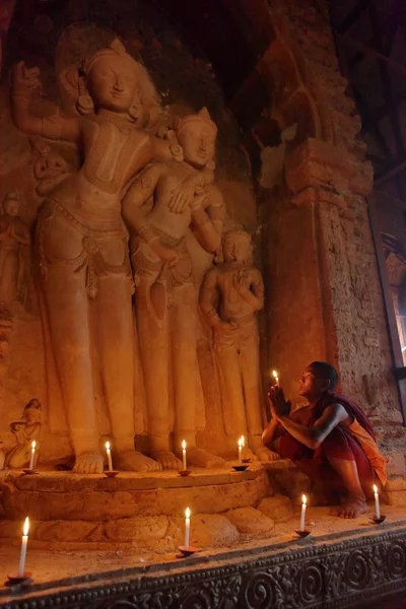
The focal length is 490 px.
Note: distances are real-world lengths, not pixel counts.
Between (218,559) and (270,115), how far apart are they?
4261 millimetres

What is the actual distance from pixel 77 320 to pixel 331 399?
1.98 metres

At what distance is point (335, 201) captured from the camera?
15.6 ft

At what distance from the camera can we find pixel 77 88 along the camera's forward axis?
168 inches

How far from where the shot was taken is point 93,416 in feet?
12.0

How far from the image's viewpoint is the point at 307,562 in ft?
8.66

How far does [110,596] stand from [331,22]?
606cm

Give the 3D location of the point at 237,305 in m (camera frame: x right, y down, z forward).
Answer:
(0.31, 0.00, 4.48)

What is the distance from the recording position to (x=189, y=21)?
5348 millimetres

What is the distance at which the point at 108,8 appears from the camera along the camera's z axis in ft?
16.1

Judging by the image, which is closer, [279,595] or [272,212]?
[279,595]

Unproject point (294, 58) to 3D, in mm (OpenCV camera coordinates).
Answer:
(916, -2454, 4887)

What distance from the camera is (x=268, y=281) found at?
502cm

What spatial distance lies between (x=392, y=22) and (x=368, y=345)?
4.68 metres

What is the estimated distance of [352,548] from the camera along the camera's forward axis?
2.84 meters

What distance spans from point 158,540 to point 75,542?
46 cm

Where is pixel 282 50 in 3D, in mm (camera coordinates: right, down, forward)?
(791, -2523, 4863)

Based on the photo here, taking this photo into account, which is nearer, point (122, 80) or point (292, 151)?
point (122, 80)

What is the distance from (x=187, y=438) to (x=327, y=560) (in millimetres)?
1586

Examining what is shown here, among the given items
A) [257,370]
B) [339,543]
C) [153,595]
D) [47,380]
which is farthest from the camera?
[257,370]

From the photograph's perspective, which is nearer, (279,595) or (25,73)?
(279,595)

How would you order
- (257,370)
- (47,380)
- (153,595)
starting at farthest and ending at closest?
(257,370)
(47,380)
(153,595)

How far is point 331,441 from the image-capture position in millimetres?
3439
